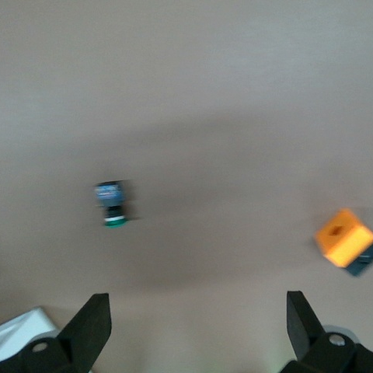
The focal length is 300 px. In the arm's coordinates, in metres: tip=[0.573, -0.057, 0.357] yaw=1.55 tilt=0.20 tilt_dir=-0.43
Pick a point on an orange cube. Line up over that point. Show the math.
Orange cube: at (347, 238)
Spot straight below the gripper: (227, 160)
Error right in the image ~ 0.188 m
Error up in the image ~ -0.107 m
Image right, in the arm's axes = (cos(yaw), sin(yaw)) = (cos(1.55), sin(1.55)) = (0.021, 1.000)
Image up, in the arm's axes = (-sin(yaw), cos(yaw)) = (-1.000, 0.021)
Move = error right * image right + error up * image up = 0.188 * (0.021, 1.000) + (-0.107) * (-1.000, 0.021) = (0.111, 0.186) m
Goal = tip + move = (0.573, -0.057) + (0.111, 0.186) = (0.684, 0.129) m
Distance to move = sqrt(0.111**2 + 0.186**2) = 0.217 m
Already lined up (within 0.02 m)? 0.217 >= 0.02, so no
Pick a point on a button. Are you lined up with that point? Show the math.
Button: at (112, 203)
Spot straight below the gripper: (227, 160)
Error right in the image ~ -0.195 m
Error up in the image ~ -0.072 m
Image right, in the arm's axes = (cos(yaw), sin(yaw)) = (cos(1.55), sin(1.55)) = (0.021, 1.000)
Image up, in the arm's axes = (-sin(yaw), cos(yaw)) = (-1.000, 0.021)
Move = error right * image right + error up * image up = -0.195 * (0.021, 1.000) + (-0.072) * (-1.000, 0.021) = (0.068, -0.197) m
Goal = tip + move = (0.573, -0.057) + (0.068, -0.197) = (0.641, -0.254) m
Distance to move = sqrt(0.068**2 + (-0.197)**2) = 0.208 m
Lined up (within 0.02 m)? 0.208 >= 0.02, so no
